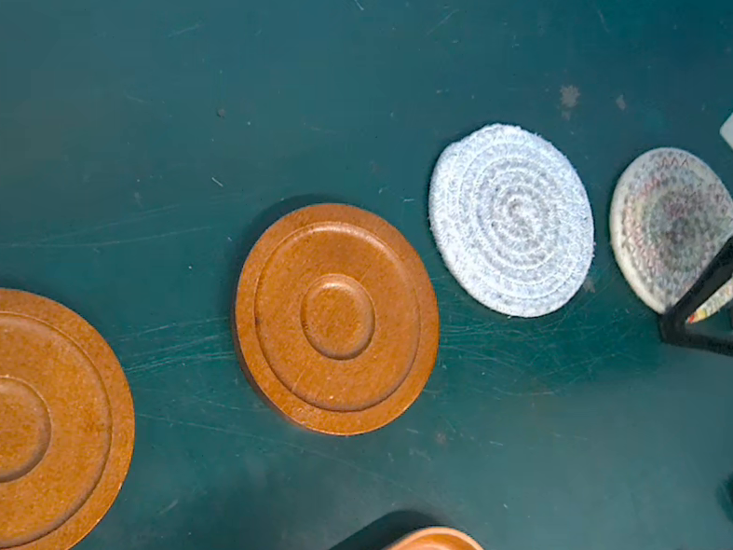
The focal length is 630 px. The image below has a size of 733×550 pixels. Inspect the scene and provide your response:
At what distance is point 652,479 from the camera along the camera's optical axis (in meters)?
0.385

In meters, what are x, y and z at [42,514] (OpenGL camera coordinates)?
(-0.133, -0.091, -0.233)

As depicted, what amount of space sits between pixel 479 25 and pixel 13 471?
1.107ft

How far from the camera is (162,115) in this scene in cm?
30.1

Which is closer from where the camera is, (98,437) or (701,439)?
(98,437)

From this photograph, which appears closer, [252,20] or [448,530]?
[448,530]

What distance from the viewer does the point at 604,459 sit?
0.373m

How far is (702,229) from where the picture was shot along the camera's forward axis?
441 mm

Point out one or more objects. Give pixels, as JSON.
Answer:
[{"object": "grey-white rope coaster", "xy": [511, 219]}]

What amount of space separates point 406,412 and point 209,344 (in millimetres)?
108

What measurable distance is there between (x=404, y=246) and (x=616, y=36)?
220 mm

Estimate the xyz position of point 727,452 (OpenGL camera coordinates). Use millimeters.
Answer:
(223, -107, -416)

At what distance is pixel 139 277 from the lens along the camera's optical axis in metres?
0.279

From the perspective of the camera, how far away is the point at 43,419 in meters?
0.244

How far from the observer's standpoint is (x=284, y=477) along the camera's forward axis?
0.288 m

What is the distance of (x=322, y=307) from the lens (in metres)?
0.311

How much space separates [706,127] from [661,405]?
0.604 feet

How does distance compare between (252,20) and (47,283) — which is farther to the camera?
(252,20)
